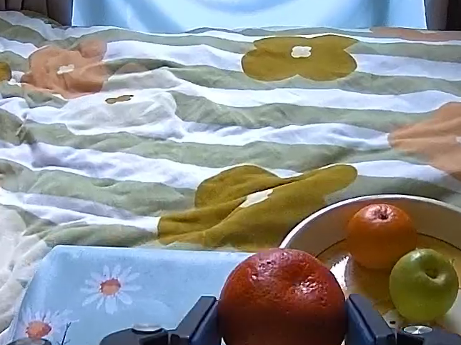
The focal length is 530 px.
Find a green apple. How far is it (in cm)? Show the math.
Position in the image: (425, 281)
Edge pixels: (392, 301), (455, 270)
Size in pixels = sqrt((455 - 392)**2 + (301 - 270)**2) = 70 px
Physical size ~ 5.0 cm
Depth = focal length * physical size / size in pixels = 530 * 5.0 / 70 = 37.9 cm
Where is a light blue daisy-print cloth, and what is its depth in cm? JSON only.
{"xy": [83, 293], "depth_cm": 42.6}
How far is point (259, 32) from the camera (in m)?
1.34
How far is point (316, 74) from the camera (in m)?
1.14
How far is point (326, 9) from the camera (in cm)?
161.0
